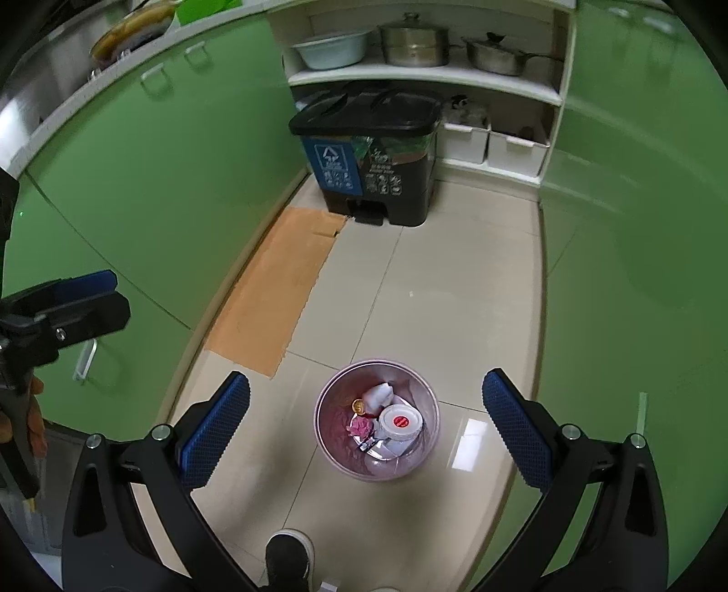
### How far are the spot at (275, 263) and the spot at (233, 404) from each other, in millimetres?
848

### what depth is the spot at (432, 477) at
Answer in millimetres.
519

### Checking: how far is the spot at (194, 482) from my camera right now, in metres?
0.058

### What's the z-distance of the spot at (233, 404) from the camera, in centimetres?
9.3

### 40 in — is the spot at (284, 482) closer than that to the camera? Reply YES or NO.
YES

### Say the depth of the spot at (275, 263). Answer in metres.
0.892

